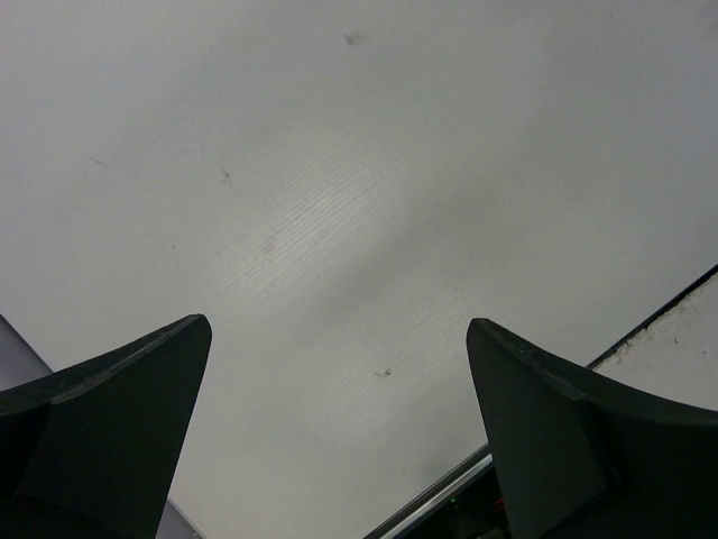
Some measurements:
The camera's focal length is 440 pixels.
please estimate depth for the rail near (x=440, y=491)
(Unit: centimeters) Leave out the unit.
50.8
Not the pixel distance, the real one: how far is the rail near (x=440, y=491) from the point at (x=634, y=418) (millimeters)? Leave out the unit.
503
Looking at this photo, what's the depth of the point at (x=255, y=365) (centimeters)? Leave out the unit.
48.6
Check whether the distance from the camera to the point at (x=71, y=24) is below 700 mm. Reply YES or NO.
YES
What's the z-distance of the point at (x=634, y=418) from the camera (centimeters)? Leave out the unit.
6.4
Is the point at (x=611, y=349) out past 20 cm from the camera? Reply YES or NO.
YES
